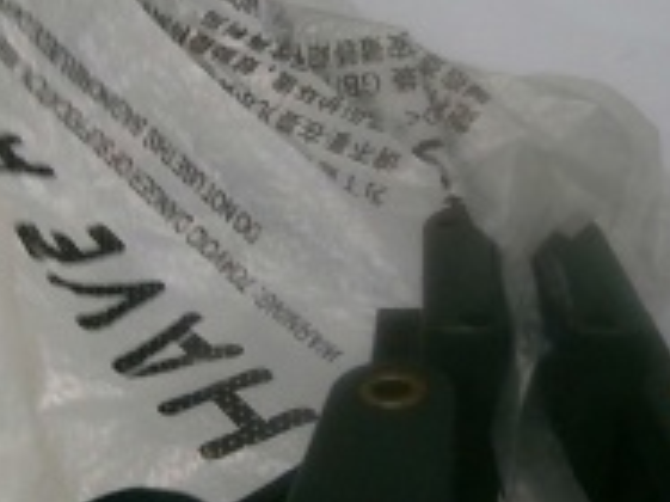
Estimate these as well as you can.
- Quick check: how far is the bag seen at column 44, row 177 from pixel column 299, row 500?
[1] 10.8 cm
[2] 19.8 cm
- 1
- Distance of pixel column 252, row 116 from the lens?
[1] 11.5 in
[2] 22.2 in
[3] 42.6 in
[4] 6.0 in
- 4
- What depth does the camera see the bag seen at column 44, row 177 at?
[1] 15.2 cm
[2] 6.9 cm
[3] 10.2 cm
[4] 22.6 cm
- 1
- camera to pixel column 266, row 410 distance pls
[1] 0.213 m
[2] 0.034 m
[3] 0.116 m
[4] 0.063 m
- 3
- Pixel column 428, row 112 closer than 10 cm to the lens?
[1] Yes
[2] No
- 2
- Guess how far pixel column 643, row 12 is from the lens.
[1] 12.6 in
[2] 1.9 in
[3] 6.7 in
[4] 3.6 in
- 3
